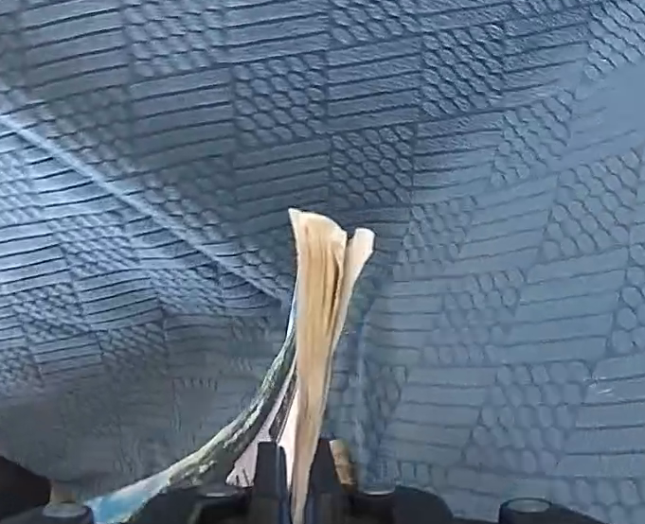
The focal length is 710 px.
I'd like to know which is nearer the camera: pixel (x=592, y=58) or pixel (x=209, y=395).
pixel (x=592, y=58)

Say how far pixel (x=152, y=277) is from pixel (x=209, y=395). Measure in cm. Digits only.
10.2

What's the depth to pixel (x=399, y=3)? Measure in cm. Digits only.
42.0

What's the range from the camera to pixel (x=152, y=277)? Measure in cm. Digits only.
46.8

Pixel (x=362, y=37) — depth? Measure in cm. Digits only.
43.2

what is distance of pixel (x=258, y=32) to the camera
Measure in cm. Digits only.
42.0

